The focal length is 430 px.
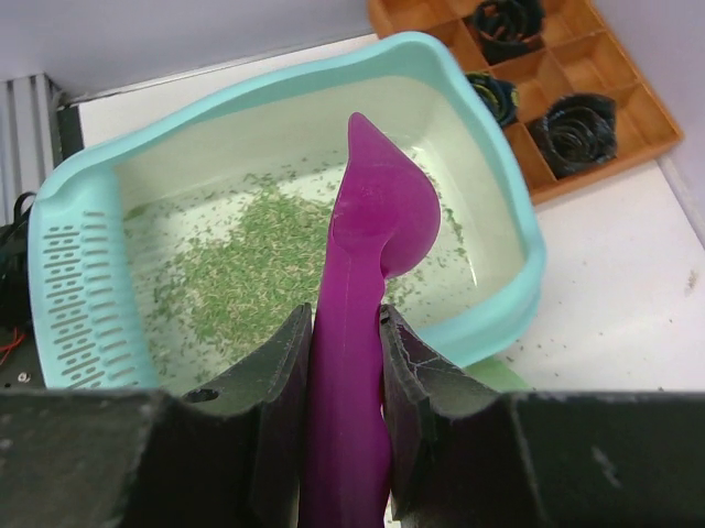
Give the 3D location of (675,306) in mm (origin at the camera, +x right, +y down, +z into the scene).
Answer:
(376, 48, 494)

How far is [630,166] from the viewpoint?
532mm

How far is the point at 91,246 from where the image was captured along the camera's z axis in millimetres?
405

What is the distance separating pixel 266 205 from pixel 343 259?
0.39 m

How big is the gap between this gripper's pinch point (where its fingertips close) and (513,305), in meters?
0.22

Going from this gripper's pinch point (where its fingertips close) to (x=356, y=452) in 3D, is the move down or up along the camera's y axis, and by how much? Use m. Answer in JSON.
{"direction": "down", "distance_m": 0.027}

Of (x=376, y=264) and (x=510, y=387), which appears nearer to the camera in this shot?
(x=376, y=264)

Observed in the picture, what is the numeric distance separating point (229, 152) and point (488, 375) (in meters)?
0.38

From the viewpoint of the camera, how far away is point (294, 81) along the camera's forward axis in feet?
1.33

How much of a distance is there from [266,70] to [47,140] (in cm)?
29.5

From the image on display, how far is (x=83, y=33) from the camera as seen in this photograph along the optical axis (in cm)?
53.4

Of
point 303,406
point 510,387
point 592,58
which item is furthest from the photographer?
point 592,58

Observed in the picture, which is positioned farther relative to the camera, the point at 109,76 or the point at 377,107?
the point at 109,76

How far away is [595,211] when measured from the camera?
527mm

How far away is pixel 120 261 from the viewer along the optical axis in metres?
0.41

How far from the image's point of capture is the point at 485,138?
38.3cm

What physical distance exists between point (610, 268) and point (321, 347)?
49.9cm

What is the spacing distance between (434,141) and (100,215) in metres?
0.37

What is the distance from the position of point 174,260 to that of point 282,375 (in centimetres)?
46.1

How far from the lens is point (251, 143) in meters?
0.50

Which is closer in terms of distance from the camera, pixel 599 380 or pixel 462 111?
pixel 462 111

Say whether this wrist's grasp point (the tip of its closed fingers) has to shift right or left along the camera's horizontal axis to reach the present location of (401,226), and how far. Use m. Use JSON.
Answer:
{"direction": "right", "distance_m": 0.021}

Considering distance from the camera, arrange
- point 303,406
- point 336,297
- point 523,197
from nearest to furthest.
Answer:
point 303,406 < point 336,297 < point 523,197

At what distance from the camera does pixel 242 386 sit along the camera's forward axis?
0.260 ft

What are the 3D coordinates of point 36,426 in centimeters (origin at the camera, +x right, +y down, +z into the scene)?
(-2.4, 1.2, 3.3)

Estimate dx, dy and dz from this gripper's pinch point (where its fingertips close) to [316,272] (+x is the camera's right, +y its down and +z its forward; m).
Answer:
(-0.039, -0.009, 0.345)

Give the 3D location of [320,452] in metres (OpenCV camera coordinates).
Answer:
(-0.008, 0.044, 0.101)
